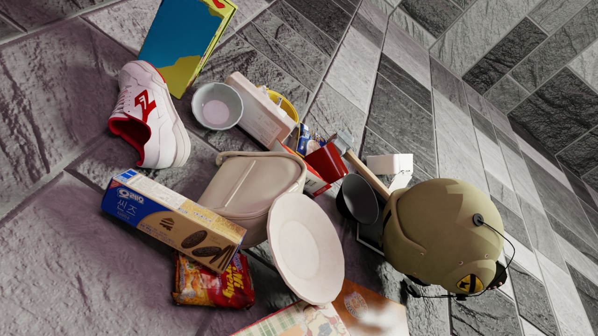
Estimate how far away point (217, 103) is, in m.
0.882
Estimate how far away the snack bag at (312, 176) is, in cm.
89.7
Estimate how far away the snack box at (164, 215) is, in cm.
63.5
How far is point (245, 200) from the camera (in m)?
0.707
